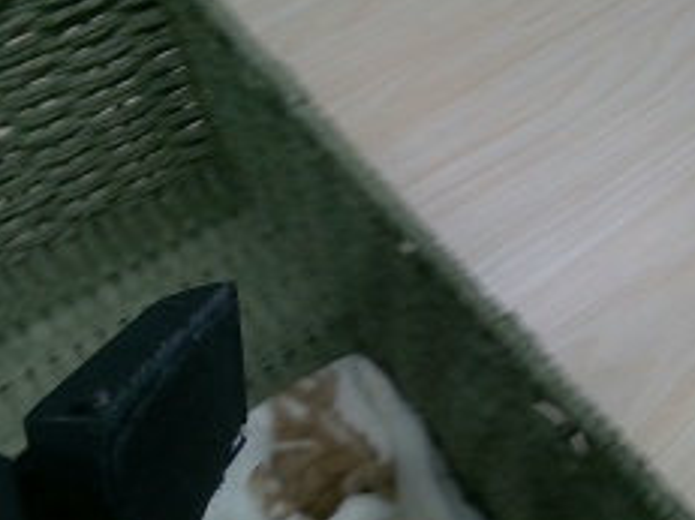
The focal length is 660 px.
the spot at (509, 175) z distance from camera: 309 mm
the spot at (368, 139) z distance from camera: 331 mm
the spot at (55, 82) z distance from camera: 260 mm
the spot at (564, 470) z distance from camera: 143 mm
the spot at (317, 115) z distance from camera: 176 mm
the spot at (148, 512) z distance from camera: 73 mm
